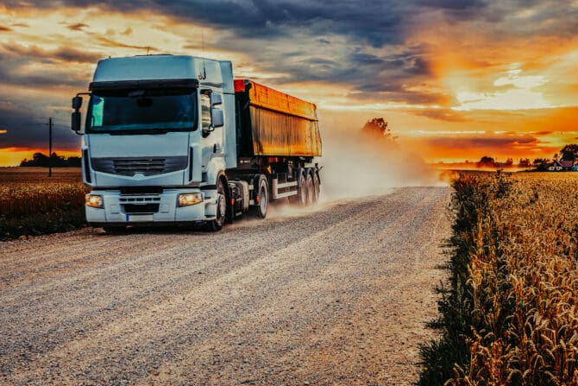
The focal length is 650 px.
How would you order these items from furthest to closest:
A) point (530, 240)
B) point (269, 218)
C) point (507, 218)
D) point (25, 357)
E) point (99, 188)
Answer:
point (269, 218)
point (99, 188)
point (507, 218)
point (530, 240)
point (25, 357)

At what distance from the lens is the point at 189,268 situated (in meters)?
9.92

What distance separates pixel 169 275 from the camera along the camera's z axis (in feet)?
30.8

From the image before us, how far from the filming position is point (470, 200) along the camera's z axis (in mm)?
18745

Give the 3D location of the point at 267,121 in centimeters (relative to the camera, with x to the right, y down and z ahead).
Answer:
(-67, -219, 1976)

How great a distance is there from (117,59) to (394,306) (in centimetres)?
1043

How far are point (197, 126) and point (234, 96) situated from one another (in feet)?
9.84

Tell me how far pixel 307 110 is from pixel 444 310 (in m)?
20.4

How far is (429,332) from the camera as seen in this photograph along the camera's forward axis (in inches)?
248

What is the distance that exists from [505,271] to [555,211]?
16.4 feet

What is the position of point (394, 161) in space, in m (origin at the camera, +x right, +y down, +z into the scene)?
(10.99, -3.24, 67.62)

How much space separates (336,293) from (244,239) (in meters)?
5.78

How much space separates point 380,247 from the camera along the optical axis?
12.4 metres

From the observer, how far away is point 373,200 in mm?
27013

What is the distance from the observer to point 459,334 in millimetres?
5144

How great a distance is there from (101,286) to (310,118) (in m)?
19.4

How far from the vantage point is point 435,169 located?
2925 inches

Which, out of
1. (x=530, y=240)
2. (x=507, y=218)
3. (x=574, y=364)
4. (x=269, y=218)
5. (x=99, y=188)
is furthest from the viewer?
(x=269, y=218)

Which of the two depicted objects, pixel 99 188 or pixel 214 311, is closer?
pixel 214 311

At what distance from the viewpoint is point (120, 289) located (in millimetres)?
8319

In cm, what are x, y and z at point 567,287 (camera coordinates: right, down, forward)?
(227, 78, 535)

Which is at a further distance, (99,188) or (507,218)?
(99,188)

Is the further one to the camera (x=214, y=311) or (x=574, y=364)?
(x=214, y=311)
